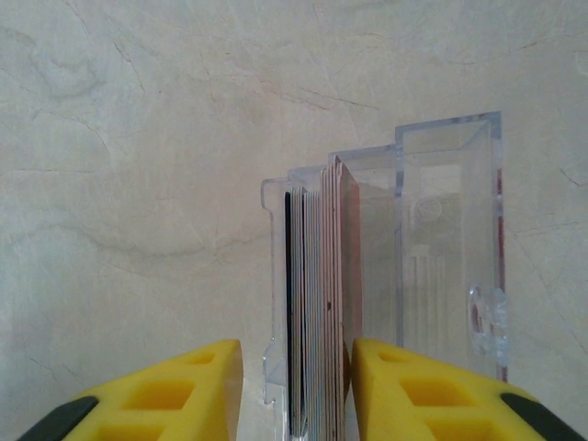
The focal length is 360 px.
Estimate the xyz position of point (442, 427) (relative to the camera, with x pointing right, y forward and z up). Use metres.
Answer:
(0.024, 0.057, -0.033)

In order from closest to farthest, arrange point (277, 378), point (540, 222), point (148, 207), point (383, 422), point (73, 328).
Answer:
point (383, 422), point (540, 222), point (277, 378), point (148, 207), point (73, 328)

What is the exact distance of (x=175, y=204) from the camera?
0.789 ft

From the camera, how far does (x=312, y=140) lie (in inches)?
7.94

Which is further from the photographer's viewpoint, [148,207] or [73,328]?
[73,328]

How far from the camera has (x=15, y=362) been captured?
0.311m

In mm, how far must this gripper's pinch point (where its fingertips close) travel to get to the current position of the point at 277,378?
128

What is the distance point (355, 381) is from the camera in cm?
8.5

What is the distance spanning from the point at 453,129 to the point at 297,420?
0.145 m

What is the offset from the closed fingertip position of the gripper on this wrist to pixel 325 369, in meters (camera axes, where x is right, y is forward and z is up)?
(0.008, 0.003, -0.004)

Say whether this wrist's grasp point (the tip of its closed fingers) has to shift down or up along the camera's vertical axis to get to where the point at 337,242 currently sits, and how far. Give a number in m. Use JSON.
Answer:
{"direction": "up", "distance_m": 0.030}

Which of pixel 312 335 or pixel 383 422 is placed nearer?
pixel 383 422

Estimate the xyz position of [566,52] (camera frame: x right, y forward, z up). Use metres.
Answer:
(0.119, 0.154, 0.073)

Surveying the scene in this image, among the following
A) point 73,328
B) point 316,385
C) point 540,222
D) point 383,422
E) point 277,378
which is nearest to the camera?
point 383,422

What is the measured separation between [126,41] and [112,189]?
0.109 metres

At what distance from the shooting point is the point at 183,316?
237mm

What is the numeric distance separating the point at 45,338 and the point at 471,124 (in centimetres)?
34.4

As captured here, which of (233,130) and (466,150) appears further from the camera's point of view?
(233,130)

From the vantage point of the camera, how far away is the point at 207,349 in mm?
84

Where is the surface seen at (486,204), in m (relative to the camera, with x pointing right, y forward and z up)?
(0.092, 0.167, 0.008)

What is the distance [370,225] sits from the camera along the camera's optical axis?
19.0 centimetres

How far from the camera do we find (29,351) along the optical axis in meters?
0.303

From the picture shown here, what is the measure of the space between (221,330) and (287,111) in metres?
0.138

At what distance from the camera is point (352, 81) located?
0.633 feet

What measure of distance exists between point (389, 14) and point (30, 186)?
0.308 metres

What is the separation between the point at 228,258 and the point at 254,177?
5.2 centimetres

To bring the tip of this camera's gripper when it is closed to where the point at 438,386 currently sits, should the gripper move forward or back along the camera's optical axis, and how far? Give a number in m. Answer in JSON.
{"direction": "back", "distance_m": 0.023}
